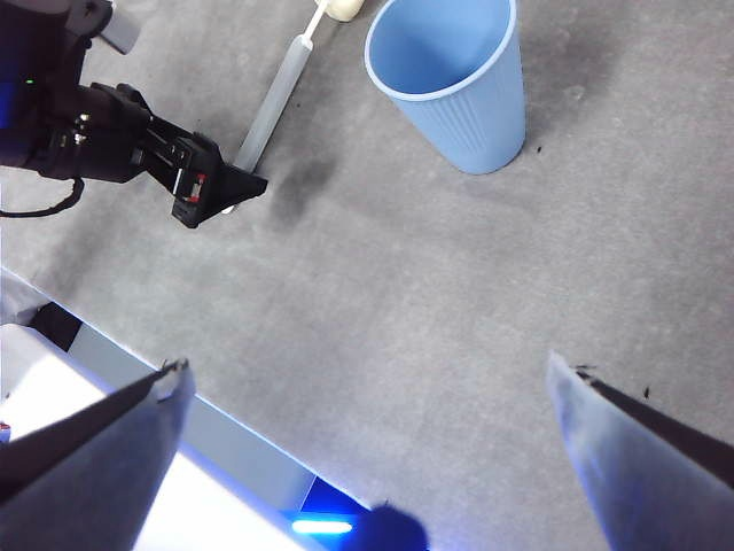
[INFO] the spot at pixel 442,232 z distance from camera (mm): 354
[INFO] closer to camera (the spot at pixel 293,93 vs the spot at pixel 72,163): spot at pixel 72,163
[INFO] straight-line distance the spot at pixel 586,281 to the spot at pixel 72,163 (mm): 317
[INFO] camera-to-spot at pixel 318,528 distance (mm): 83
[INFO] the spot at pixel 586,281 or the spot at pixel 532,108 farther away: spot at pixel 532,108
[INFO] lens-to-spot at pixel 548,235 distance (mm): 323
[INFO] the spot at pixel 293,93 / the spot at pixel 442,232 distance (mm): 202
